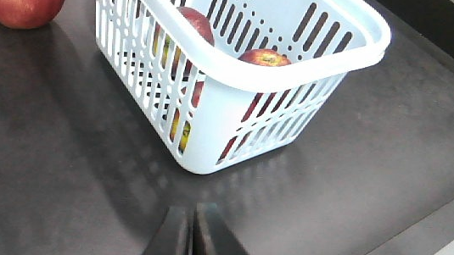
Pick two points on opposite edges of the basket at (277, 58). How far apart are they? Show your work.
Actual span ≈ 26.6 cm
Opposite edges: (107, 58), (380, 58)
Apparent span = 380 - 107 = 273 px
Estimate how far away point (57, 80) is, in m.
0.436
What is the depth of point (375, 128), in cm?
51.5
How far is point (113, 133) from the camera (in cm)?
40.6
